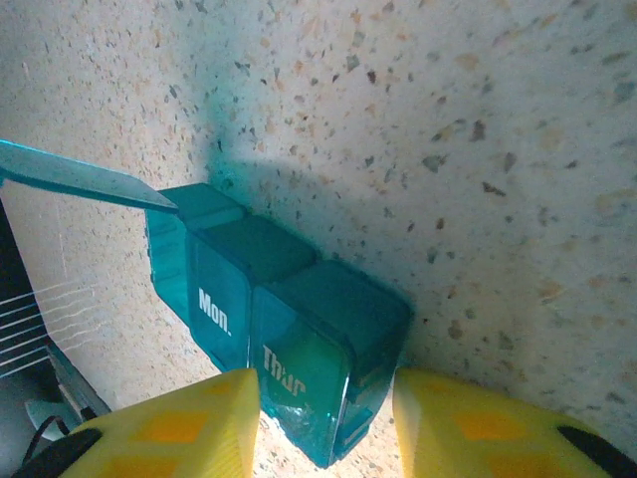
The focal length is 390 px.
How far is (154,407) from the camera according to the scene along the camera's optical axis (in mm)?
71

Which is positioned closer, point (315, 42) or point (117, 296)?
point (315, 42)

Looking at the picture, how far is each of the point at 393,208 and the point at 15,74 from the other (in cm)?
31.7

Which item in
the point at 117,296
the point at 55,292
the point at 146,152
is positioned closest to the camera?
the point at 146,152

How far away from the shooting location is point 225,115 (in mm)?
114

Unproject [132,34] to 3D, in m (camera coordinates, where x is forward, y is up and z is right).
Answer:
(0.139, 0.075, -0.067)

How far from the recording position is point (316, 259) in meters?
0.102

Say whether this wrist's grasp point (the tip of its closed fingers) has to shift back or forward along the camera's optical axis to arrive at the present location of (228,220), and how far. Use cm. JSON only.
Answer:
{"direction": "forward", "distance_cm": 2.1}

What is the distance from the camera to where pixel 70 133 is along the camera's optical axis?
222 millimetres

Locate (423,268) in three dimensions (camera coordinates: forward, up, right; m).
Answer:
(0.081, -0.005, 0.022)

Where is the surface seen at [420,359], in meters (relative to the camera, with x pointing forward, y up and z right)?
(0.088, -0.027, 0.023)

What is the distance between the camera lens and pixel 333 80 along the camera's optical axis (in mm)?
83

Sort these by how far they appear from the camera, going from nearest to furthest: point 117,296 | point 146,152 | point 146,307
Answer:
point 146,152 < point 146,307 < point 117,296

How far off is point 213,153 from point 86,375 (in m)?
0.421

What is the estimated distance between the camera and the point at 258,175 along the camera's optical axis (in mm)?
111

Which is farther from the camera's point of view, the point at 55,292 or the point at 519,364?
the point at 55,292

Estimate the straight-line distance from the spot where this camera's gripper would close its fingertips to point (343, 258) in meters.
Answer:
0.031

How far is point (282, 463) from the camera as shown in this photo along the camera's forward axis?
15.2 cm

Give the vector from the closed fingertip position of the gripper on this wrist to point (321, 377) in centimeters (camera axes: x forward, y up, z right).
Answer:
(-1.3, 0.7, -0.1)

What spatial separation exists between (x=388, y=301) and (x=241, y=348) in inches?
1.59

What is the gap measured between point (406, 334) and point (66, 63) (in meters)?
0.214

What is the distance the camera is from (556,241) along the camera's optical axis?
62 mm

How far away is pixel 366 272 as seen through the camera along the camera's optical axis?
0.304 ft

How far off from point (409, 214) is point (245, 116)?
0.184 ft

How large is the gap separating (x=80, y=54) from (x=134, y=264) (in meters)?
0.104

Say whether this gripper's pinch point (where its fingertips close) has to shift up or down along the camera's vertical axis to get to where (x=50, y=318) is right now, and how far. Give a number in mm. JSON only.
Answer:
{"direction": "down", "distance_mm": 64}

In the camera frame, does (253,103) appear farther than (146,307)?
No
